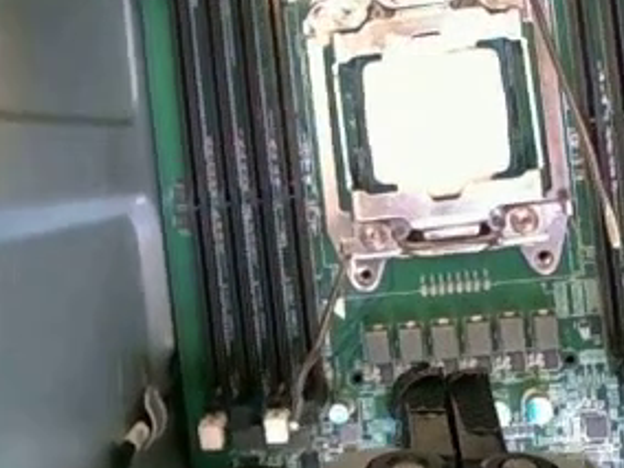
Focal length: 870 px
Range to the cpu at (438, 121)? 26.2 centimetres
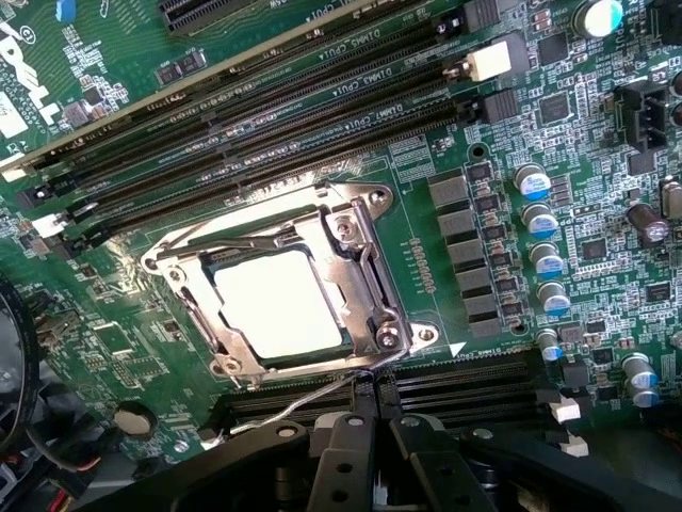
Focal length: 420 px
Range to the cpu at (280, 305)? 15.3 centimetres
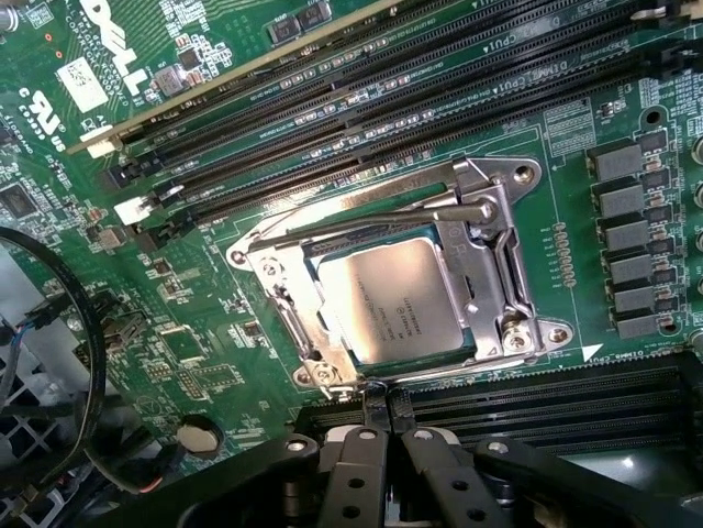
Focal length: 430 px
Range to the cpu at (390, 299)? 13.7 centimetres
